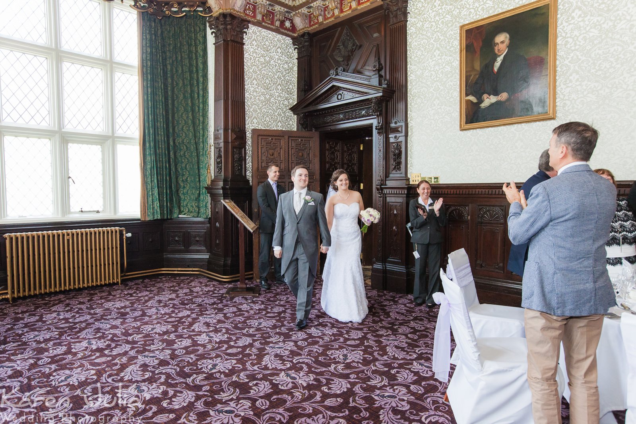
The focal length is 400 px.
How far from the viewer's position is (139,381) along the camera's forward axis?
9.98 ft

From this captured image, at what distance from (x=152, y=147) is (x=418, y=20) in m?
4.49

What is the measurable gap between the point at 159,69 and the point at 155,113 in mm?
722

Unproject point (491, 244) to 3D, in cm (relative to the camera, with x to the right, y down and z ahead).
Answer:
(220, 41, 506)

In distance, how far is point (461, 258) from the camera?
298cm

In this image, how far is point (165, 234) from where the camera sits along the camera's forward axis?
22.5 ft

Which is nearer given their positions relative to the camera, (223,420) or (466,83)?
(223,420)

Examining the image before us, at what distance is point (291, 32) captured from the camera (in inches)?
289

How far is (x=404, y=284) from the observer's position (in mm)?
5715

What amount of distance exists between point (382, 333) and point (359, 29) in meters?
4.85

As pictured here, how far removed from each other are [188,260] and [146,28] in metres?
3.83

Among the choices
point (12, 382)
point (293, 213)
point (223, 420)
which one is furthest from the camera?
point (293, 213)

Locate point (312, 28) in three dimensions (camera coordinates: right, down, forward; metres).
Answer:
(-0.10, -3.27, 7.14)

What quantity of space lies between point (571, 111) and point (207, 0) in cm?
551

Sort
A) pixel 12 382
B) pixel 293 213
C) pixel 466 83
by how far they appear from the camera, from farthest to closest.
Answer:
pixel 466 83, pixel 293 213, pixel 12 382

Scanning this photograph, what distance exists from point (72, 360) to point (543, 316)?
359cm

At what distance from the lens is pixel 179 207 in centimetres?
693

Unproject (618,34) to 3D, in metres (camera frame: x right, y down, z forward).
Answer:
(3.07, -1.82, 4.11)

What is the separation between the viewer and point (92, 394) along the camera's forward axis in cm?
284

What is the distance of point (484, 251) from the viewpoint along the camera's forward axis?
5.13 m

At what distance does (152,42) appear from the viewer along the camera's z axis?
6.46 metres

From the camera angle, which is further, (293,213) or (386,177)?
(386,177)

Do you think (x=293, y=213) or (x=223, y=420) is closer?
(x=223, y=420)
